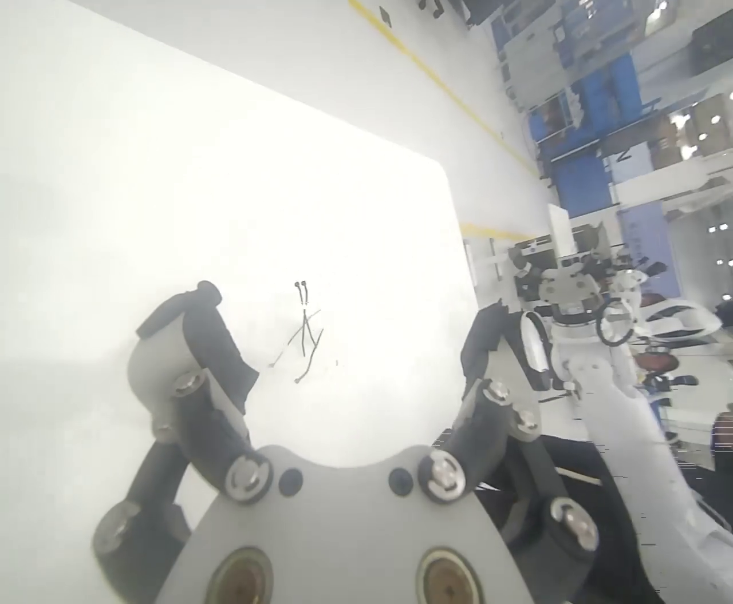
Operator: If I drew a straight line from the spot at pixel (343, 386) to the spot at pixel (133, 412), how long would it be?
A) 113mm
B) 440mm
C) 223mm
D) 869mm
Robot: C
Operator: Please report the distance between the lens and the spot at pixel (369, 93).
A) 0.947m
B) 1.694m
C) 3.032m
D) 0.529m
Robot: B
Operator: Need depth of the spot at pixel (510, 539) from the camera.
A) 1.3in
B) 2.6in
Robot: B
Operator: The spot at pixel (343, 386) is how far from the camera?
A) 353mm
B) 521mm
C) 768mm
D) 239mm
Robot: A
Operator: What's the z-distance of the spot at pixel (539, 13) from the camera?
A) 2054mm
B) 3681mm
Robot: B
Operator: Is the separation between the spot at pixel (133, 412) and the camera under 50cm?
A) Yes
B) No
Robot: A
